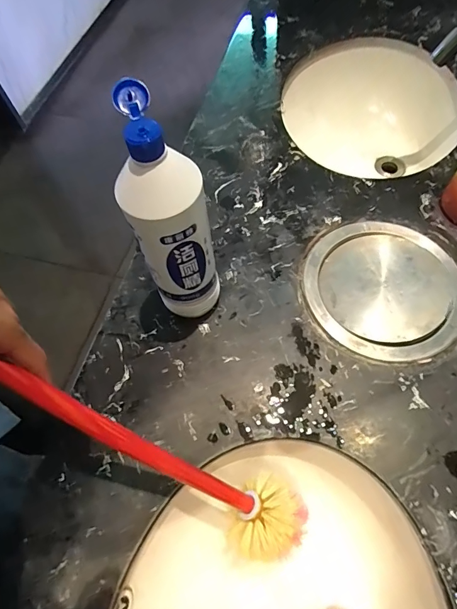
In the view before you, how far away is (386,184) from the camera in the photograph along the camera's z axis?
575mm

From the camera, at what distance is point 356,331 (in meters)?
0.484

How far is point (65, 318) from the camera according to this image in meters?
1.352

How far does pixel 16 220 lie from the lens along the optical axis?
1.550 metres

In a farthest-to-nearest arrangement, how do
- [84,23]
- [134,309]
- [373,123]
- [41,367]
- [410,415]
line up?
1. [84,23]
2. [373,123]
3. [134,309]
4. [410,415]
5. [41,367]

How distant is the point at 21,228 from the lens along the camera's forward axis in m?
1.573

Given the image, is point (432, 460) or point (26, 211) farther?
point (26, 211)

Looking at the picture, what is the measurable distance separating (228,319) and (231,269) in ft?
0.246

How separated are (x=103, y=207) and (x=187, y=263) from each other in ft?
4.247

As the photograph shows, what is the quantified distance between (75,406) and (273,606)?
399 mm

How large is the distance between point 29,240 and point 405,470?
1635 millimetres

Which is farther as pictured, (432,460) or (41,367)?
(432,460)

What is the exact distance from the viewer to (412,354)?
466 mm

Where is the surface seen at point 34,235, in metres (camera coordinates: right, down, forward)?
(-0.813, -0.291, 1.599)

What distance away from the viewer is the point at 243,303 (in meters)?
0.514

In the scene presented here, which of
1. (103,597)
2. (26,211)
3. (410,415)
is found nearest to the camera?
(103,597)

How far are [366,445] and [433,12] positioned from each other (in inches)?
33.96

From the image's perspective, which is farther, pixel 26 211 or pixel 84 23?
pixel 84 23

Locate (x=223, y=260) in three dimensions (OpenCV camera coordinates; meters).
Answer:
(-0.007, -0.063, 0.541)

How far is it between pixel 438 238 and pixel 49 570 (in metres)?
0.602

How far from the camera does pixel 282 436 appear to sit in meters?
0.442

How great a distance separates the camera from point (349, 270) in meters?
0.523

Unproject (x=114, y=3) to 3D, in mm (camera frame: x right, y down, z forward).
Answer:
(-666, -1756, 2147)
